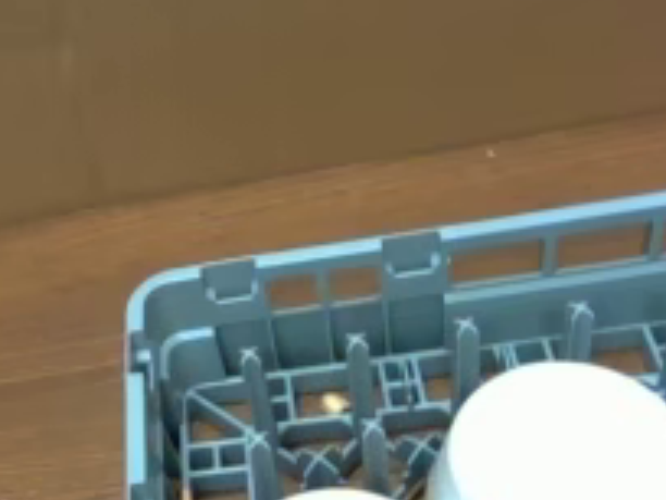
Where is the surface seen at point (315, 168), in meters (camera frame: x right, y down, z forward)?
(-0.016, -0.057, 0.772)

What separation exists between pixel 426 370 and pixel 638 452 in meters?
0.159

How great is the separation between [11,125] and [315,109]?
207 millimetres

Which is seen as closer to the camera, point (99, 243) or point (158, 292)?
point (158, 292)

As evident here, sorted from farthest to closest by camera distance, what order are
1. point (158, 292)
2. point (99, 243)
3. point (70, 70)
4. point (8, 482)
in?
1. point (99, 243)
2. point (70, 70)
3. point (8, 482)
4. point (158, 292)

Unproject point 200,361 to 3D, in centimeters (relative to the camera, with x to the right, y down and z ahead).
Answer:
(-7.5, 6.3, 60.1)

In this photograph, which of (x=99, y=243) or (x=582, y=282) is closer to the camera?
(x=582, y=282)

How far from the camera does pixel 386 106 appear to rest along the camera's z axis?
2.444 ft

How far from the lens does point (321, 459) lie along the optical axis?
553mm

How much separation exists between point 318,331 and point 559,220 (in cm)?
13.7

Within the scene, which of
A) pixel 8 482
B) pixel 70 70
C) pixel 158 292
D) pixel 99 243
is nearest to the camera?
pixel 158 292

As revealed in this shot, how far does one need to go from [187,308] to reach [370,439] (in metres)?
0.123

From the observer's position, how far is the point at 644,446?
1.575ft

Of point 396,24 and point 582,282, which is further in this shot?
point 396,24

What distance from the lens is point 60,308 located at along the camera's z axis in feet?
2.297

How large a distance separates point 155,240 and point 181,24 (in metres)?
0.150

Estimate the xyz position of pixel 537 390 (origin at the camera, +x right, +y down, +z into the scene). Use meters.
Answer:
(0.087, 0.063, 0.500)

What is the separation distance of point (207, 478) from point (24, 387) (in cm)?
15.2

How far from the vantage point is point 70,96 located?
2.308 ft

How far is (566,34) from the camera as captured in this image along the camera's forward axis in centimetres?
72.5

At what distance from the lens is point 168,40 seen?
0.688 meters

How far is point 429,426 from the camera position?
1.969 ft

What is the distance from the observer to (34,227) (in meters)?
0.762
